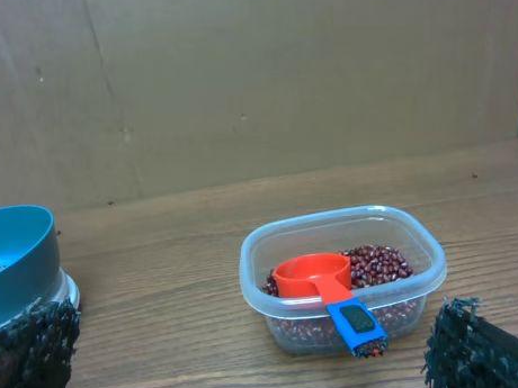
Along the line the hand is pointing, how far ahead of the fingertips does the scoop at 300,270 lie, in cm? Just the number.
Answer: 20.3
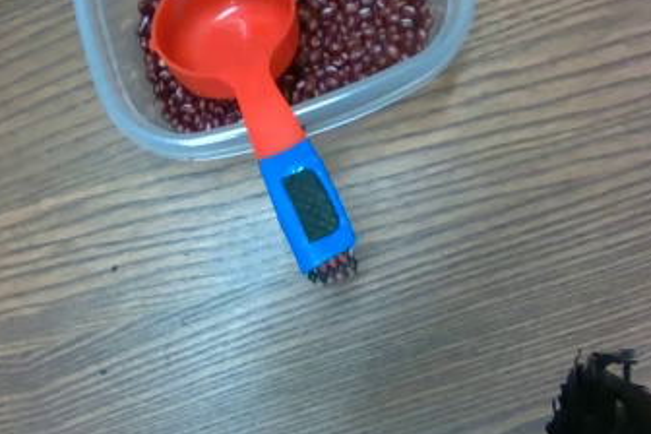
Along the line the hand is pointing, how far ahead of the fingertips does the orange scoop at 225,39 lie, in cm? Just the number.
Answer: 22.5
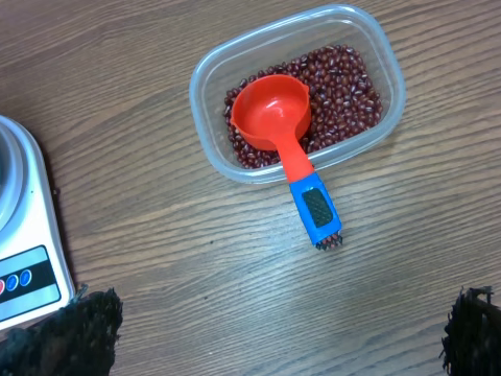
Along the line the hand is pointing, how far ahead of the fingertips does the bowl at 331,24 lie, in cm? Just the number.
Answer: 23.1
